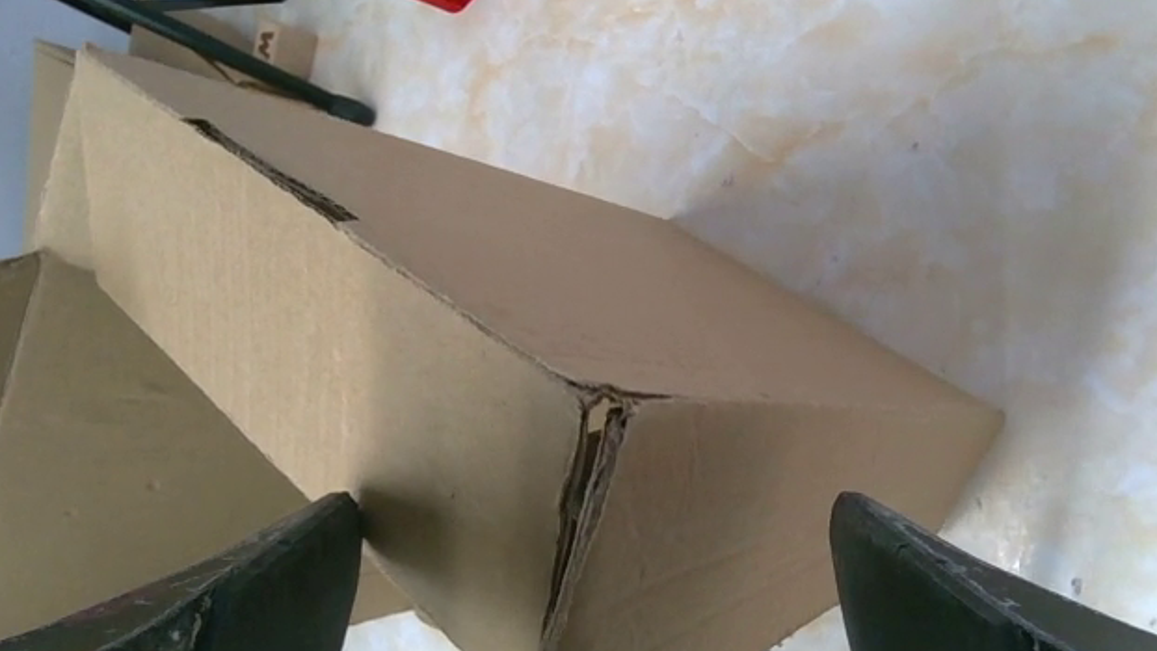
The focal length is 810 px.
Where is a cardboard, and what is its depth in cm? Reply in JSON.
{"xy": [592, 415], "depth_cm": 10.5}
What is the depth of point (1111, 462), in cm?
28.7
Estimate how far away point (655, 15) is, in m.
0.397
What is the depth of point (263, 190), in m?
0.149
